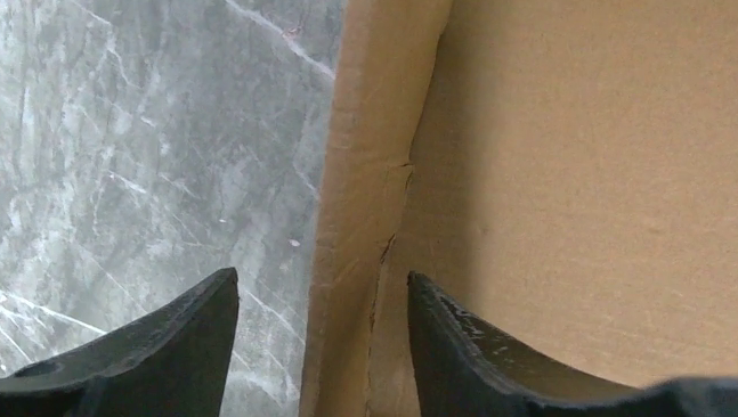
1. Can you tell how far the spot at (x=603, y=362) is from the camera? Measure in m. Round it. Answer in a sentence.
Relative to the camera, the spot at (x=603, y=362) sits at a depth of 0.15 m.
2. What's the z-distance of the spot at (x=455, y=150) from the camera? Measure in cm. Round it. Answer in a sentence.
In camera coordinates, the spot at (x=455, y=150) has a depth of 15 cm.
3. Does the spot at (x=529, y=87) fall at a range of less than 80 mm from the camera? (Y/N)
N
